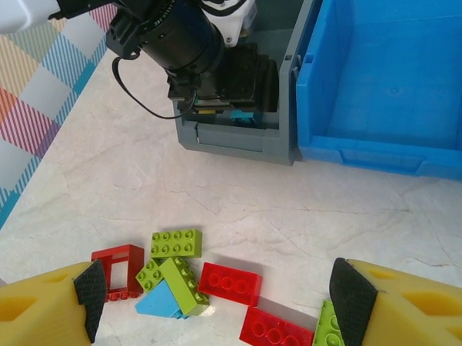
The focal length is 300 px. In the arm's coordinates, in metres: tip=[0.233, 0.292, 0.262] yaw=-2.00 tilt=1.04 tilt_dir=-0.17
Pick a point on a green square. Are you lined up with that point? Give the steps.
Green square: pixel (327, 332)
Spot straight below the gripper: (320, 316)
Gap right in the image ≈ 0.004 m
Gap up in the image ≈ -0.013 m
Image right, in the arm's axes = (cos(yaw), sin(yaw)) = (cos(-2.00), sin(-2.00)) = (-0.416, -0.909)
Image up, in the arm's axes = (-sin(yaw), cos(yaw)) = (0.909, -0.416)
Move = gap right × image right + gap up × image up = 0.004 × (-0.416, -0.909) + (-0.013) × (0.909, -0.416) = (-0.013, 0.002) m
New position = tip + move = (0.233, 0.292) + (-0.013, 0.002) = (0.220, 0.294) m
Distance to move = √((-0.013)² + 0.002²) = 0.013 m
Lined up (within 0.02 m)? 0.013 < 0.02, so yes
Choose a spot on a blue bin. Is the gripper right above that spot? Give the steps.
Blue bin: pixel (379, 84)
Spot straight below the gripper: (320, 316)
Gap right in the image ≈ 0.114 m
Gap up in the image ≈ 0.248 m
Image right, in the arm's axes = (cos(yaw), sin(yaw)) = (cos(-2.00), sin(-2.00)) = (-0.416, -0.909)
Image up, in the arm's axes = (-sin(yaw), cos(yaw)) = (0.909, -0.416)
Move = gap right × image right + gap up × image up = 0.114 × (-0.416, -0.909) + 0.248 × (0.909, -0.416) = (0.178, -0.207) m
New position = tip + move = (0.233, 0.292) + (0.178, -0.207) = (0.411, 0.085) m
Distance to move = √(0.178² + (-0.207)²) = 0.273 m
Lined up (within 0.02 m)? 0.273 ≥ 0.02, so no
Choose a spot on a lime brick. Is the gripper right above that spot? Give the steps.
Lime brick: pixel (193, 301)
Spot straight below the gripper: (320, 316)
Gap right in the image ≈ -0.125 m
Gap up in the image ≈ 0.018 m
Image right, in the arm's axes = (cos(yaw), sin(yaw)) = (cos(-2.00), sin(-2.00)) = (-0.416, -0.909)
Image up, in the arm's axes = (-sin(yaw), cos(yaw)) = (0.909, -0.416)
Move = gap right × image right + gap up × image up = -0.125 × (-0.416, -0.909) + 0.018 × (0.909, -0.416) = (0.068, 0.106) m
New position = tip + move = (0.233, 0.292) + (0.068, 0.106) = (0.301, 0.398) m
Distance to move = √(0.068² + 0.106²) = 0.126 m
Lined up (within 0.02 m)? 0.126 ≥ 0.02, so no
